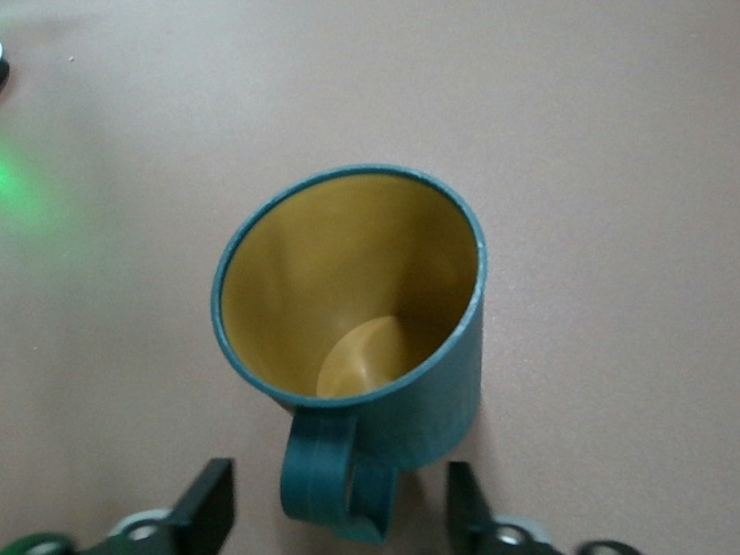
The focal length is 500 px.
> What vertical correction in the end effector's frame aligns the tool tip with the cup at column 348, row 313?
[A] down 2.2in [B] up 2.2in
B
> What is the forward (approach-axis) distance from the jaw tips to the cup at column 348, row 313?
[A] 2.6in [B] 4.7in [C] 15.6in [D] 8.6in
A
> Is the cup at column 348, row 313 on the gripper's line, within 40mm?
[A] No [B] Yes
A
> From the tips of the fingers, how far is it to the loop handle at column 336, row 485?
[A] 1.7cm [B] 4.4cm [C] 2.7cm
B
